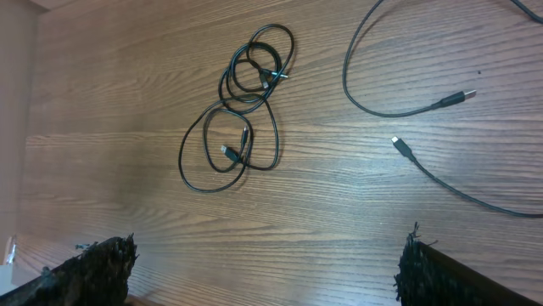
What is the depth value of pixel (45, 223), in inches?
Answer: 29.1in.
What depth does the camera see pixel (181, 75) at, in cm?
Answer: 56.4cm.
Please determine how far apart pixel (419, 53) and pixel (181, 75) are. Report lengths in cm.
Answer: 43.1cm.
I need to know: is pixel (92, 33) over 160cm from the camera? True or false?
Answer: False.
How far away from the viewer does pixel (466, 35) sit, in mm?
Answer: 351mm.
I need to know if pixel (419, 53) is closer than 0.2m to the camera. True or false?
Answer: False.
